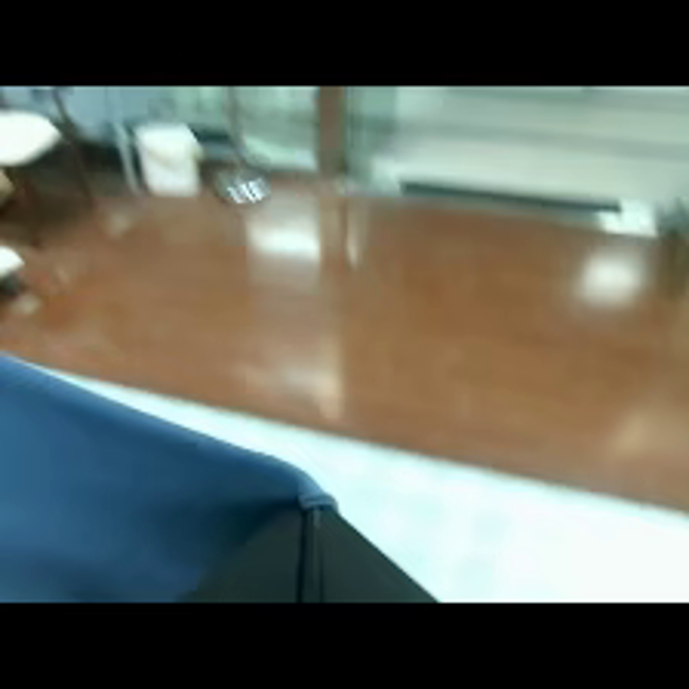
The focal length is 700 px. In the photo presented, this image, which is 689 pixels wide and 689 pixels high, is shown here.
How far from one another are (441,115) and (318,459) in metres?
1.186

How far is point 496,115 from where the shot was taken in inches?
68.16

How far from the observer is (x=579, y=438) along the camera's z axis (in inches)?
39.86

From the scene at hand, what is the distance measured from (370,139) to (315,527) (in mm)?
1729

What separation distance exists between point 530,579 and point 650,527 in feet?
0.543

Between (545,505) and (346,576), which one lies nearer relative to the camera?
(346,576)

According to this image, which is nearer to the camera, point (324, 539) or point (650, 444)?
point (324, 539)

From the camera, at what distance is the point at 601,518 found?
82.3 centimetres

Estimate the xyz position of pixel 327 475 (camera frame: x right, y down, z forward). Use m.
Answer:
(0.036, 0.117, 0.888)

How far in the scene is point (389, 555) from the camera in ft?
2.632

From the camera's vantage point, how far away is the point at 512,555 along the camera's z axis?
792mm

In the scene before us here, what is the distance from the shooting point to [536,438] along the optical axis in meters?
1.018

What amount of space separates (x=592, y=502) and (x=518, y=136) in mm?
1132

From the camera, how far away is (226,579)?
13.9 centimetres

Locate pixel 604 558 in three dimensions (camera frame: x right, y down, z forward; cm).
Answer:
(34.0, 19.6, 78.8)

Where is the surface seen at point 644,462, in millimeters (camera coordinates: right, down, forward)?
(473, 110, 969)

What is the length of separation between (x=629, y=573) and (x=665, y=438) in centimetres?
30.6

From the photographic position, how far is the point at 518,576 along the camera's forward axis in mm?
772

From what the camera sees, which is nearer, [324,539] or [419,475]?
[324,539]

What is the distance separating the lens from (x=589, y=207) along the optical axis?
5.058 feet

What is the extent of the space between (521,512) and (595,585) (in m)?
0.113
